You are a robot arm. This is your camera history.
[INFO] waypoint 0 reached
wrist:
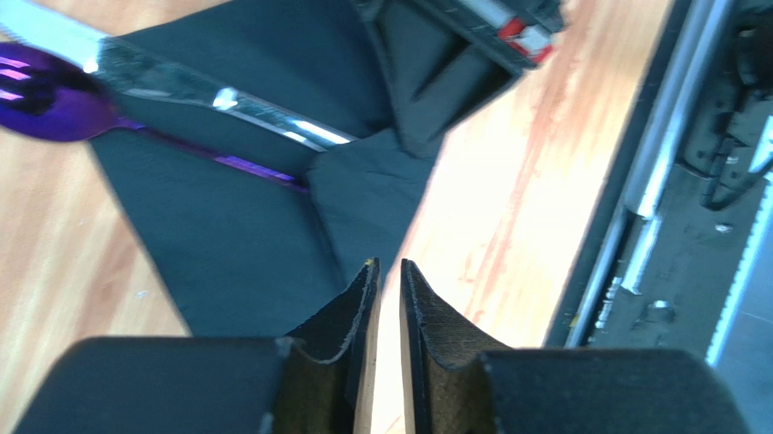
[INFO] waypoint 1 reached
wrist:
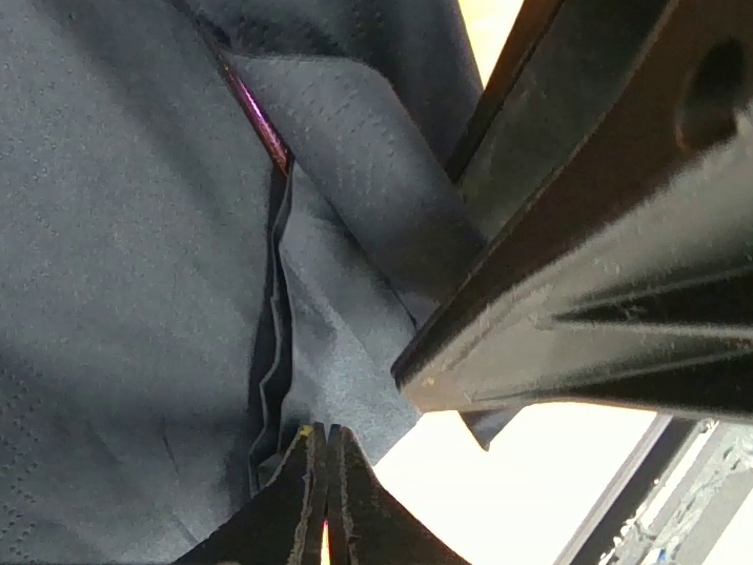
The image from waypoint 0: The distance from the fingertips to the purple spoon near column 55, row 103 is 160 millimetres.
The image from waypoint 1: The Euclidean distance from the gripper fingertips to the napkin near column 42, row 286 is 68 millimetres.
